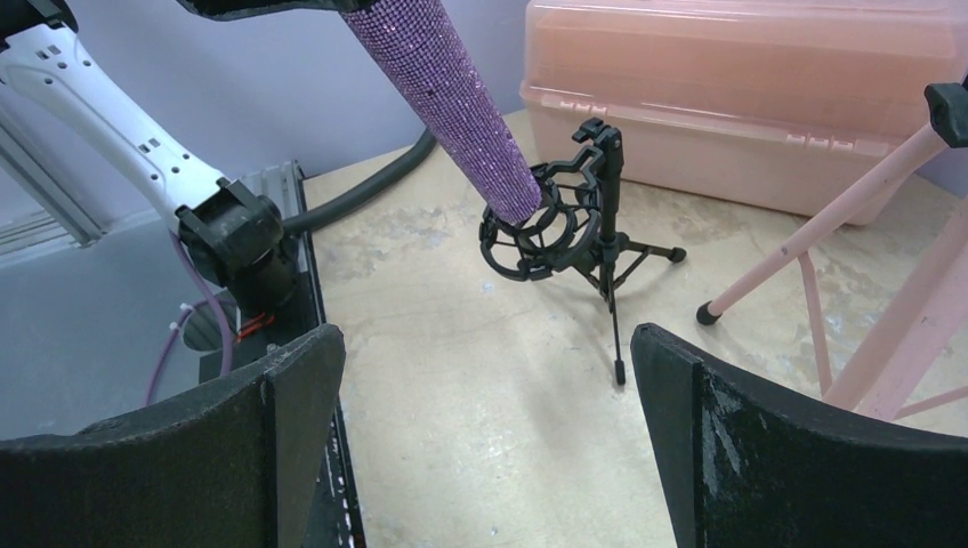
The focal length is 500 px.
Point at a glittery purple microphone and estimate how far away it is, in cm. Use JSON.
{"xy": [445, 91], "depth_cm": 23.2}
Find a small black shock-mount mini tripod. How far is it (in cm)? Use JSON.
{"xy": [571, 223], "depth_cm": 33.9}
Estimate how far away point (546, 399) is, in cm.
45.1
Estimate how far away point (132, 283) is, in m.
0.632
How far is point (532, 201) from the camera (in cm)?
29.9
